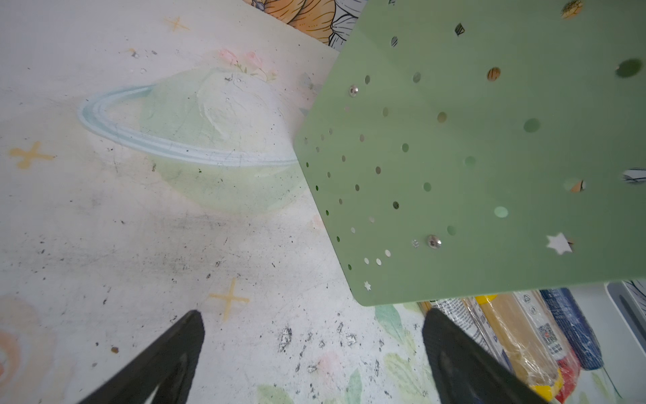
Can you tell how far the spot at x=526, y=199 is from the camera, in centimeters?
About 11.2 centimeters
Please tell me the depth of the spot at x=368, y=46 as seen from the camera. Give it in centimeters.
About 17.1 centimeters
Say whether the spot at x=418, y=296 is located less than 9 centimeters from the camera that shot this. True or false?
False
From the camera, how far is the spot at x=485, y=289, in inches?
About 5.4 inches
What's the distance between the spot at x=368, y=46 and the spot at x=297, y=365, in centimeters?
About 25.1 centimeters
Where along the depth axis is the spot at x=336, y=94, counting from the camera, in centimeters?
About 20.9 centimeters
